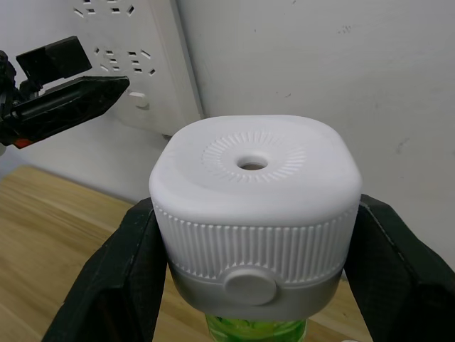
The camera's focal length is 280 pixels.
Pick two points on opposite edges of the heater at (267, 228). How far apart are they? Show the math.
Actual size ≈ 4.9 cm
Opposite edges: (159, 228), (353, 228)
Size in the image = 353 - 159 = 194 px
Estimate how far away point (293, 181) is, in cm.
6.8
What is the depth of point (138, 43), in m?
0.212
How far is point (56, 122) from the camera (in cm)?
19.0
